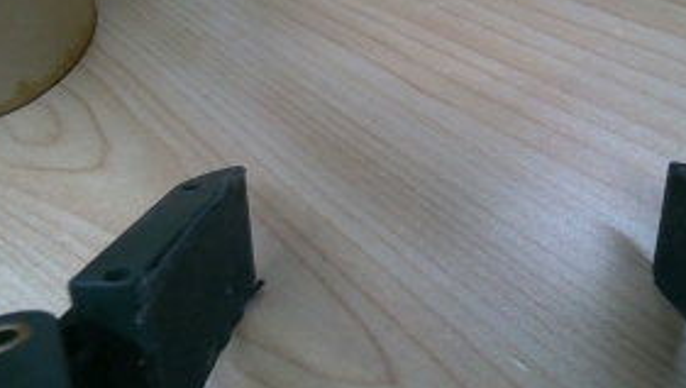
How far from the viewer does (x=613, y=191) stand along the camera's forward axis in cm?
10.4

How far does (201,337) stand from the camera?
73mm

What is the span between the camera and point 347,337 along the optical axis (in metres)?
0.099

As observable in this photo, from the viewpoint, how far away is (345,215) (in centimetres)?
10.9

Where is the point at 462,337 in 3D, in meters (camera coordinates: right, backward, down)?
(0.022, -0.096, 0.026)

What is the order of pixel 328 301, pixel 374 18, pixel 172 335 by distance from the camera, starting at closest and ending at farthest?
pixel 172 335 → pixel 328 301 → pixel 374 18

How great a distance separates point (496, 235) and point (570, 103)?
37mm

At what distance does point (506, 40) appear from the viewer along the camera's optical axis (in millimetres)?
124

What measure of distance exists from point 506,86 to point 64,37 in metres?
0.103

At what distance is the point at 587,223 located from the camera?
10.2 centimetres

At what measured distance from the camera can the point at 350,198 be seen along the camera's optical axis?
0.110 metres

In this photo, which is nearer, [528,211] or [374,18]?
[528,211]

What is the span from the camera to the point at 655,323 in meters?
0.093

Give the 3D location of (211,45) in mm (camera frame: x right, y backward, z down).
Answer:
(-32, -132, -37)

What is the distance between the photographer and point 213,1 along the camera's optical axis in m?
0.139

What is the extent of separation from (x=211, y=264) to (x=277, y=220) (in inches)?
1.38

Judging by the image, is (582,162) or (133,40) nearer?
(582,162)

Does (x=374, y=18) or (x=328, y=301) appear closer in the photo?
(x=328, y=301)

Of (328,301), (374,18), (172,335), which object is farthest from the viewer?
(374,18)

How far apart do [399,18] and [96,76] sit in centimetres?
7.4

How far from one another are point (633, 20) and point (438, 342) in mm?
93

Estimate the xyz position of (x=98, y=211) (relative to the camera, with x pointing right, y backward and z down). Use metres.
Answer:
(-0.049, -0.116, 0.003)

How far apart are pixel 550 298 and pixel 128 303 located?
0.072 meters
